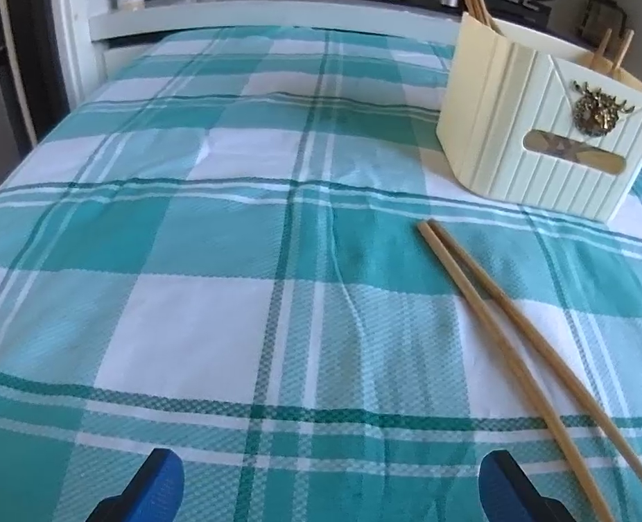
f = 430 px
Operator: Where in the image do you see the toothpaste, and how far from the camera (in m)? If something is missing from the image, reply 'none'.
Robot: none
Operator: What depth would a depth sensor at the camera report for the point at (309,56) in m?
Robot: 0.542m
Operator: How far away does the teal plaid tablecloth @ (193,310) sit from the point where this was shot in m? If something is missing from the image, reply 'none'.
Robot: 0.210m
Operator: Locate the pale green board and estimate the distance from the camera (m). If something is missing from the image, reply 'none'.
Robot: none
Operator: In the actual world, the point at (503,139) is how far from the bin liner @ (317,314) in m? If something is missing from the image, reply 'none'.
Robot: none
Operator: How far back from the lens is the cream utensil holder @ (546,123) in m? If something is missing from the image, reply 'none'.
Robot: 0.262m
